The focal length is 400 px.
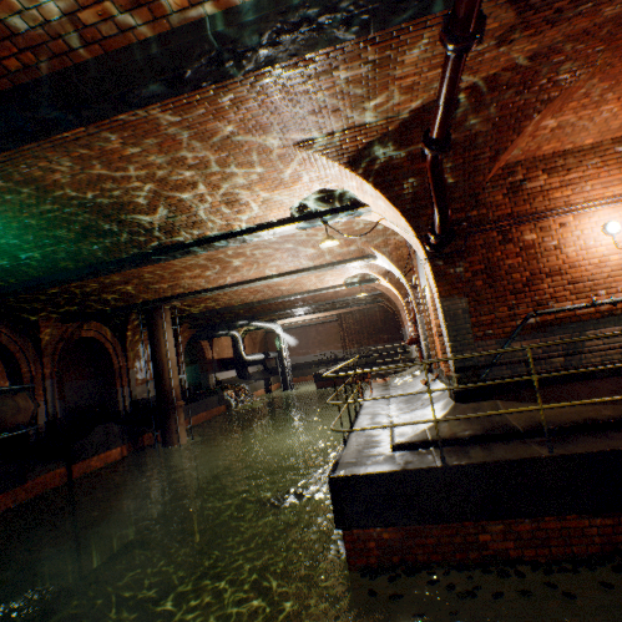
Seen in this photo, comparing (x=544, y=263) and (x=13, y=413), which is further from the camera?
(x=13, y=413)

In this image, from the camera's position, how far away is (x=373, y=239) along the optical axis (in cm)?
1161

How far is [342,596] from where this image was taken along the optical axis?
1071 cm

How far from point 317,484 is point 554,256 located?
58.9 ft

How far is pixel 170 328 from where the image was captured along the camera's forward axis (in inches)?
658

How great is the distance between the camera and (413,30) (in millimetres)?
3878

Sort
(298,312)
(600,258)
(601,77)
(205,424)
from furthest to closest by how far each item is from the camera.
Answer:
(298,312) → (205,424) → (600,258) → (601,77)

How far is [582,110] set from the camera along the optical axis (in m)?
6.33

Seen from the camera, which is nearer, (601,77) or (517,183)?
(601,77)

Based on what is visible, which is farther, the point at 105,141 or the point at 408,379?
the point at 408,379

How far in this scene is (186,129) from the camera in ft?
16.3

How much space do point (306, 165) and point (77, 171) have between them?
3420 mm

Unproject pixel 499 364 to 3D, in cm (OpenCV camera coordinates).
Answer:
(332, 96, 716)

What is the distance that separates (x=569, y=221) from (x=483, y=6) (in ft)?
15.2

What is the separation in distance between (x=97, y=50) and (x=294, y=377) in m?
38.8

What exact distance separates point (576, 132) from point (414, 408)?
5.74 m

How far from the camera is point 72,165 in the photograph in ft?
17.5

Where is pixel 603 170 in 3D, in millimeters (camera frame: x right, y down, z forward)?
(5038, -2421, 7076)

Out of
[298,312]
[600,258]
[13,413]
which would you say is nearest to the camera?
[600,258]

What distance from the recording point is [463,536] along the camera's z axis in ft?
16.5

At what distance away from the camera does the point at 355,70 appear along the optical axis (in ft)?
14.5

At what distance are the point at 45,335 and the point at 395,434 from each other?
13995mm

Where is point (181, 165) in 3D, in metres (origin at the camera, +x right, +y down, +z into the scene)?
(-1.98, -2.20, 6.01)
